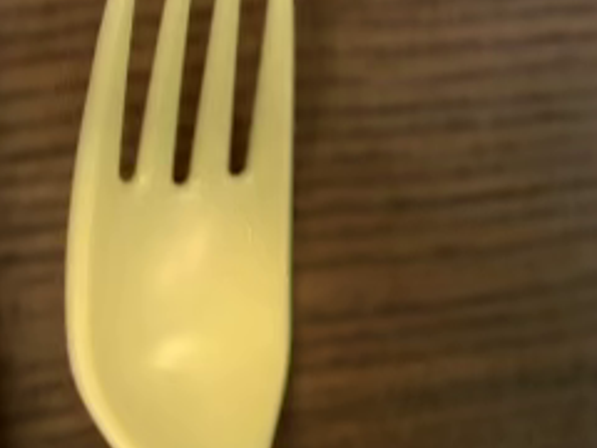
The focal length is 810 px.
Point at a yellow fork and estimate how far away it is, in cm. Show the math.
Position in the image: (177, 257)
Edges: (72, 343), (288, 346)
Span in the image = √((288 − 72)² + (346 − 343)²) = 216 px
Actual span ≈ 2.4 cm
Depth = focal length × actual span ÷ span in the image = 810 × 2.4 ÷ 216 = 9.0 cm
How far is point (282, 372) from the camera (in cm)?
9.3
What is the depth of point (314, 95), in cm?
9.1
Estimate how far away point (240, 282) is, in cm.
9.0
